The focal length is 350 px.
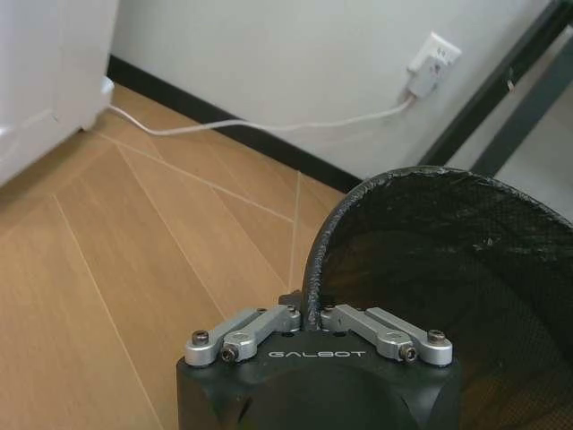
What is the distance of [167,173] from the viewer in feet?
2.28

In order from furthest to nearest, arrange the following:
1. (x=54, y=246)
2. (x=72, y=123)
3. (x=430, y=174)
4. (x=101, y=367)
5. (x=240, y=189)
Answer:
(x=240, y=189) > (x=72, y=123) > (x=54, y=246) > (x=101, y=367) > (x=430, y=174)

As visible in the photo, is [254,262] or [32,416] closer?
[32,416]

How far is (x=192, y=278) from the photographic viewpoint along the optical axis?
0.54 m

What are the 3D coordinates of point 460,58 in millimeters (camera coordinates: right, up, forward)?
(384, 358, 772)

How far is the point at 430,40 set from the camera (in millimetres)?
753

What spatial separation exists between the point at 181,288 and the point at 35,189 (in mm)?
270

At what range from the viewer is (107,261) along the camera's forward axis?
1.611 ft

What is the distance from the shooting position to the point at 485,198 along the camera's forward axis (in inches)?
9.76

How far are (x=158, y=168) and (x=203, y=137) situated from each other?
19.9 cm

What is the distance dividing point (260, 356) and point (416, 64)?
810mm

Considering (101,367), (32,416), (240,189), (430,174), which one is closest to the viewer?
(430,174)

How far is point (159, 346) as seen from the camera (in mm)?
436

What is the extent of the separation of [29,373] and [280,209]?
52.9 centimetres

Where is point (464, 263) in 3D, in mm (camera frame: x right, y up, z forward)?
(139, -34, 275)

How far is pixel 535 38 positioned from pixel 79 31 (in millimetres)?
749

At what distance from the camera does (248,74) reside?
2.698 feet

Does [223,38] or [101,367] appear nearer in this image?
[101,367]

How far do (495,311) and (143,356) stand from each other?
0.38 meters

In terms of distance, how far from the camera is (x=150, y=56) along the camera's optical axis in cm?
81.4

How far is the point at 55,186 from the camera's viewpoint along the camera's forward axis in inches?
21.56

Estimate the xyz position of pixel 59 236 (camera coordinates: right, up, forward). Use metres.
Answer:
(-0.316, -0.023, 0.485)

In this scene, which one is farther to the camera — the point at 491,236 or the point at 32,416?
the point at 32,416
